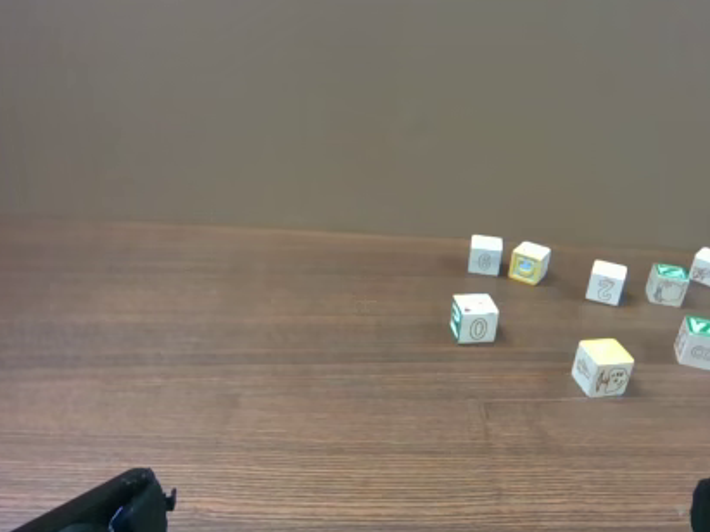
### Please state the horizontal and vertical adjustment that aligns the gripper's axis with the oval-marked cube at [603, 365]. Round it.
Right by 5 inches, then down by 6 inches.

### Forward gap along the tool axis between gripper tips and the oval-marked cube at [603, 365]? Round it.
About 10 inches.

